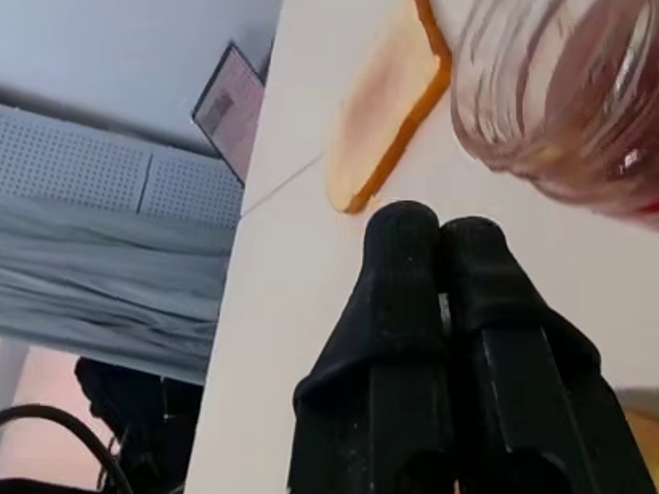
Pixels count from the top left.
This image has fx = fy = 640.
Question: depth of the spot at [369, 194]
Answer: Roughly 372 mm from the viewpoint.

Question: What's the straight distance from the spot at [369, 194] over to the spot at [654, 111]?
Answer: About 275 mm, straight-line.

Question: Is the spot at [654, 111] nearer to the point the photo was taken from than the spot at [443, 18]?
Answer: yep

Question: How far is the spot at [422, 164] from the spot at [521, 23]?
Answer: 202 mm

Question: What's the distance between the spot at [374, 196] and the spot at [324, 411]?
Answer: ~311 mm

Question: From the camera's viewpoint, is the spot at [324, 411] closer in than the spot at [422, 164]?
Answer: yep

